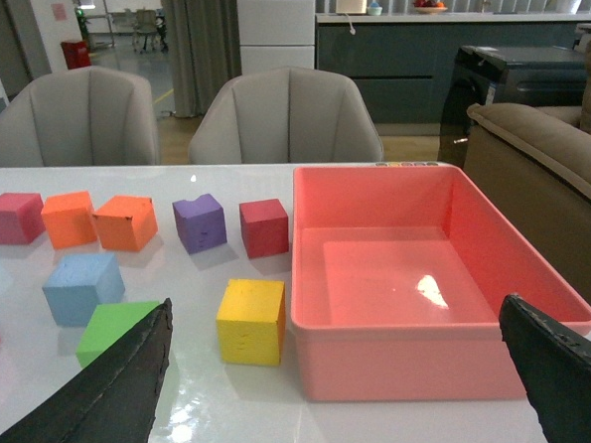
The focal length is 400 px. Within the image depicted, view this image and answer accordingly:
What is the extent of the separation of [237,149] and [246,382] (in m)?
0.747

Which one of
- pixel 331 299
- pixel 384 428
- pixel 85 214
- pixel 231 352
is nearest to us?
pixel 384 428

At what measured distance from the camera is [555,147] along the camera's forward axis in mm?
1194

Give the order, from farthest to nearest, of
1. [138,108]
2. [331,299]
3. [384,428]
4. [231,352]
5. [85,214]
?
[138,108], [85,214], [331,299], [231,352], [384,428]

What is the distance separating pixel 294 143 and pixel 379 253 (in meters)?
0.573

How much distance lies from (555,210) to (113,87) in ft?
4.208

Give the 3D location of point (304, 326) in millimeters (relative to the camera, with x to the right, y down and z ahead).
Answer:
(7, 83, 312)

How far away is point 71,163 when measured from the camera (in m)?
1.061

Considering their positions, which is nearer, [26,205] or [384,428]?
[384,428]

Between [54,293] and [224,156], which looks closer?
[54,293]

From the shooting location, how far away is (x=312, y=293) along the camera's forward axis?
1.643ft

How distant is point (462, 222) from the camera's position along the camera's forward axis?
55.8cm

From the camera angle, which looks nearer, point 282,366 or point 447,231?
point 282,366

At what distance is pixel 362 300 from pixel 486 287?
0.494ft

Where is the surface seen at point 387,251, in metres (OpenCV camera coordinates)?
(0.133, 0.044, 0.575)

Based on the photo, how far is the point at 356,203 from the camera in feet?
2.002

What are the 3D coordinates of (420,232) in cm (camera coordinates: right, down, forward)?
(19.4, 1.8, 61.8)

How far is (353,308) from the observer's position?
1.565 feet

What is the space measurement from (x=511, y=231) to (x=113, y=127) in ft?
3.133

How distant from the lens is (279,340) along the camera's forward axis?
38.8cm

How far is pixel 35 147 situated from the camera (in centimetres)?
103.8

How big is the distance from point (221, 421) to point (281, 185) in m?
0.501

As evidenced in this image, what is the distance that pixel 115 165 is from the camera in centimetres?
104.0
